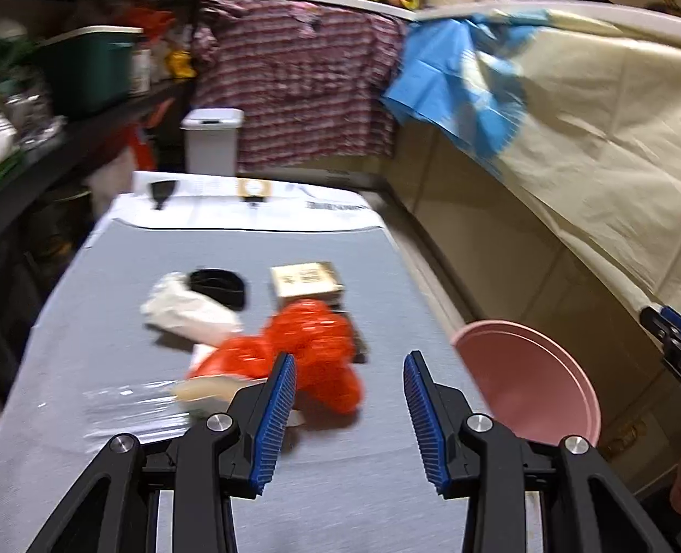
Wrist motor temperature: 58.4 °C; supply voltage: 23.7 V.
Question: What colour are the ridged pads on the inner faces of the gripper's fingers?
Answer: The ridged pads are blue.

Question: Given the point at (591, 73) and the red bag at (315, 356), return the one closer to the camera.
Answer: The red bag at (315, 356).

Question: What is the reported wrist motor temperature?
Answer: 58.4 °C

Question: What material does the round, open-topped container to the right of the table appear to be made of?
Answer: The container appears to be made of plastic.

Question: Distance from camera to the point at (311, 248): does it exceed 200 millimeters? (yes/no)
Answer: Yes.

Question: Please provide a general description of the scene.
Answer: A two-fingered gripper is positioned over a cloth-covered table holding a crumpled bag, a small box, a dark band-like object and some clear plastic packaging. A cluttered shelf stands to the left, and a round bin is to the right. A checked shirt hangs in the background beside a light-coloured sheet.

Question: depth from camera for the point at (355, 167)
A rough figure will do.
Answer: 1411 millimeters.

